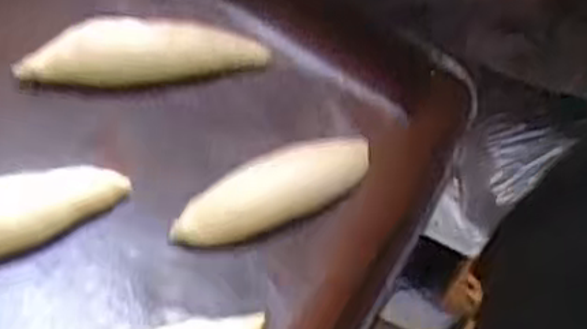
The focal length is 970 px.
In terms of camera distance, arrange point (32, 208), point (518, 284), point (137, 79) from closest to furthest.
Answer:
1. point (518, 284)
2. point (32, 208)
3. point (137, 79)

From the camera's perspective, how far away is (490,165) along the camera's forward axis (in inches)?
39.32

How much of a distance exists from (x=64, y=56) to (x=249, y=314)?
17.9 cm

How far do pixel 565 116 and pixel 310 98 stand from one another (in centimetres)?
50.7

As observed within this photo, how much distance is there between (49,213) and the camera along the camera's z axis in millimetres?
517

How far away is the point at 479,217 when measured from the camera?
102.8 centimetres

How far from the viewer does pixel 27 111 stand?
1.809 feet

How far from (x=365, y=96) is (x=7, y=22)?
22.7 cm

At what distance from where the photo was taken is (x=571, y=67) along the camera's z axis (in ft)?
3.688

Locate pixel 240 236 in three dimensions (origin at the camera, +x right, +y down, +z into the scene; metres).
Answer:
(-0.030, 0.041, 0.544)

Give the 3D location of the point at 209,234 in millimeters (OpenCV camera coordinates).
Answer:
(-47, 39, 537)

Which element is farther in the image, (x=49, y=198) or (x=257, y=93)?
(x=257, y=93)

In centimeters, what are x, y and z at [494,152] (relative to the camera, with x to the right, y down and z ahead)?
(20.2, -1.2, 99.3)

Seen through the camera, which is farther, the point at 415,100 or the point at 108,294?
the point at 415,100

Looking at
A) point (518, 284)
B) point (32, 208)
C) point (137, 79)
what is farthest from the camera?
point (137, 79)

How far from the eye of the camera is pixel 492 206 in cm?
102.5

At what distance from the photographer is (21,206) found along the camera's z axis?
0.512m

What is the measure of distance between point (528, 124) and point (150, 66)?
21.60 inches

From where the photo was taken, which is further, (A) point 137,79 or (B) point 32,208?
(A) point 137,79

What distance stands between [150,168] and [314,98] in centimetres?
11.2

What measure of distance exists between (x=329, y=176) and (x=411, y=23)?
46.0cm

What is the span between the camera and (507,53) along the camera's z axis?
106.3 centimetres

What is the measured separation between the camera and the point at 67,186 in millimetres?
524
